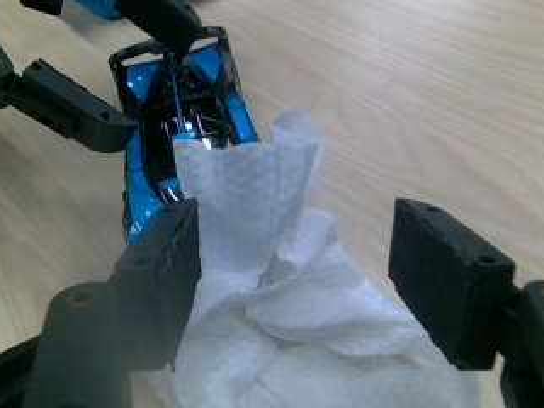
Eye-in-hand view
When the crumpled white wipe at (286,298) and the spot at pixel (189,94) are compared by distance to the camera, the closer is the crumpled white wipe at (286,298).
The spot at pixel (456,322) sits 72 millimetres from the camera.
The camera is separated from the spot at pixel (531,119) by 192 millimetres.
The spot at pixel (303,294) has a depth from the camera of 132 millimetres.
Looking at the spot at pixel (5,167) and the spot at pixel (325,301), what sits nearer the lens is the spot at pixel (325,301).
